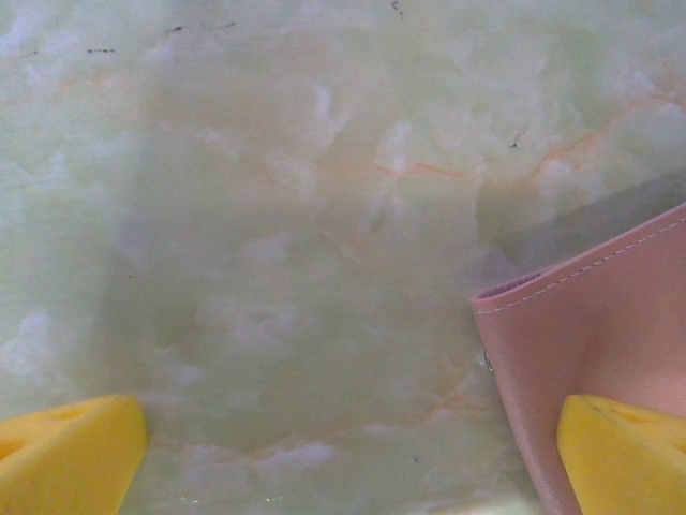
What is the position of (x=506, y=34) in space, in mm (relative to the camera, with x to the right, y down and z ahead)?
(40, -54, 102)

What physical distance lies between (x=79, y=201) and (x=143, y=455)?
2.28 inches

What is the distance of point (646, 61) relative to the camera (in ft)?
0.35

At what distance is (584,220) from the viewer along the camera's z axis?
105 mm

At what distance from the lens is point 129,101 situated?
92 millimetres

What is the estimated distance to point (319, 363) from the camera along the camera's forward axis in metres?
0.10

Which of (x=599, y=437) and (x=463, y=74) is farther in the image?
(x=463, y=74)

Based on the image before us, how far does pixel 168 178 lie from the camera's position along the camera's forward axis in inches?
3.69

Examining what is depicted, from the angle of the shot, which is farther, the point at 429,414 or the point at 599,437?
the point at 429,414

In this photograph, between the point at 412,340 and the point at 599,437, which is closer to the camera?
the point at 599,437

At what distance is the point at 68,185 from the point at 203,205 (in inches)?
1.15

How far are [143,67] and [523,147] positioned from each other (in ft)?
0.30

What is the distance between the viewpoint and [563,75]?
4.08 inches

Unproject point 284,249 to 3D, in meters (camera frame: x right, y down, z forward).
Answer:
(-0.013, -0.002, 0.097)

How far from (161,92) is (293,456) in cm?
8.8

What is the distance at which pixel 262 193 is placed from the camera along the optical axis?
9.6cm

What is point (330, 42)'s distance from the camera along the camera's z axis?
9.7 centimetres

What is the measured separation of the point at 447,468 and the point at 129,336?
81 millimetres

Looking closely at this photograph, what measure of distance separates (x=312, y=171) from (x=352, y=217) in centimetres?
1.4

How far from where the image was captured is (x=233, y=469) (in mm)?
96

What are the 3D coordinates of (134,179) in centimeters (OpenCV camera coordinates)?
(-4.6, -1.7, 9.3)
